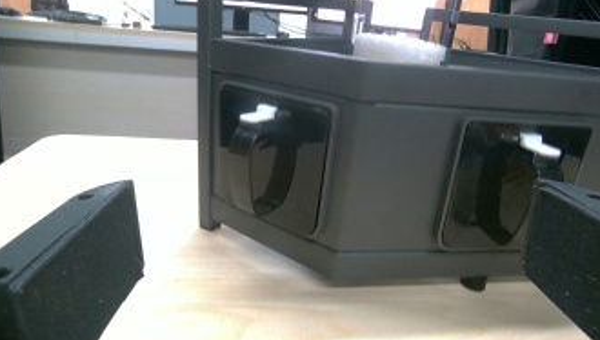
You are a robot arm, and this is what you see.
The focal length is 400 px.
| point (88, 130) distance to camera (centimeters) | 153.3 |
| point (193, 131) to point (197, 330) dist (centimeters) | 146.1 |
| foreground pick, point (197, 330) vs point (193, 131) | point (197, 330) |
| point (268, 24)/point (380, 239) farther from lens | point (268, 24) |
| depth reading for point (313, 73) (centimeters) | 26.5 |
